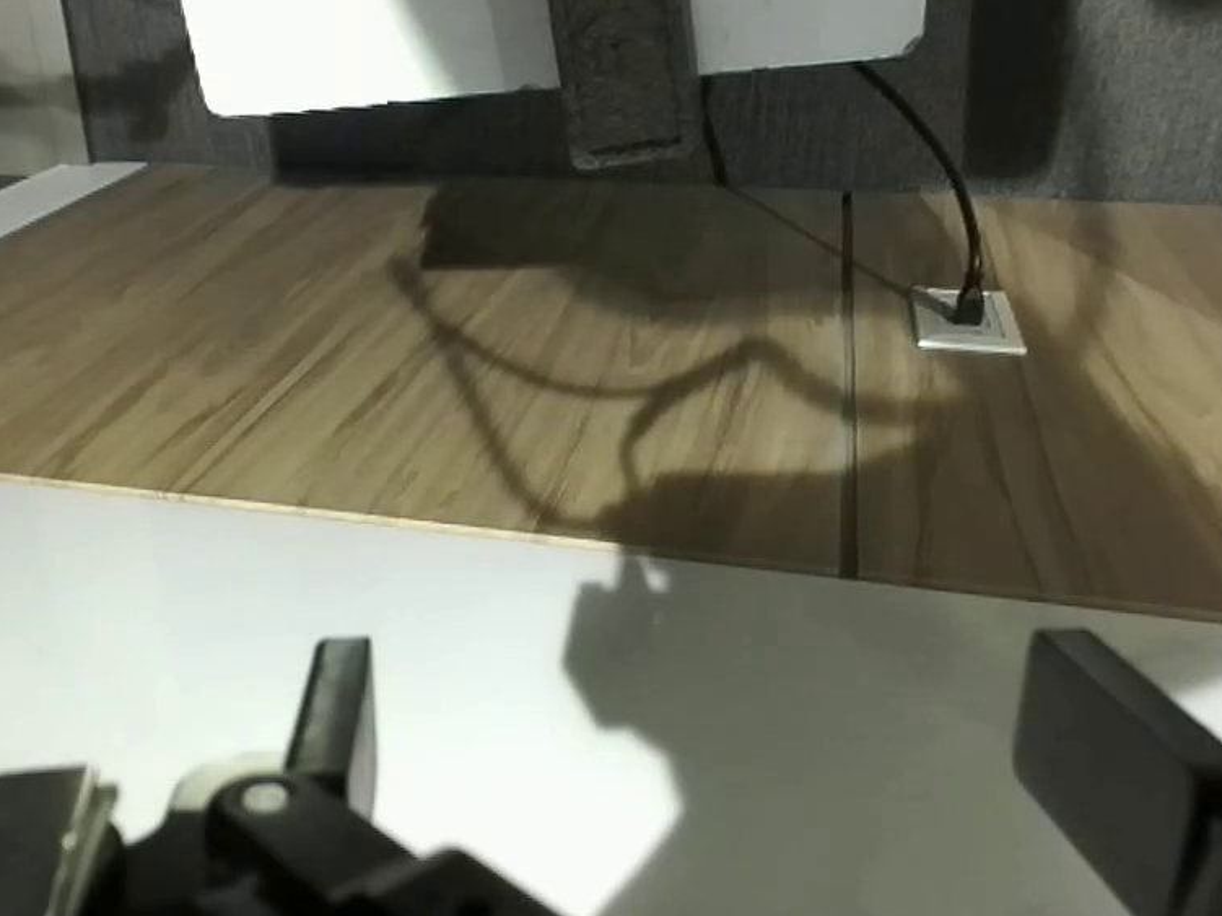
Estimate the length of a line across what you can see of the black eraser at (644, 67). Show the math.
Physical span ~ 4.8 cm
Endpoints: (561, 79), (690, 61)
Span in the image = sqrt((690 - 561)**2 + (79 - 61)**2) = 130 px
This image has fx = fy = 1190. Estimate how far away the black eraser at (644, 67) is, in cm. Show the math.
Depth = focal length * physical span / span in the image = 1190 * 4.8 / 130 = 43.9 cm
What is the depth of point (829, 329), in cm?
100.6
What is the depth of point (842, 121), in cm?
135.1
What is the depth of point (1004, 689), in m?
0.600
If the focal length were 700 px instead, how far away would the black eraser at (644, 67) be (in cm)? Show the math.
Depth = focal length * physical span / span in the image = 700 * 4.8 / 130 = 25.8 cm
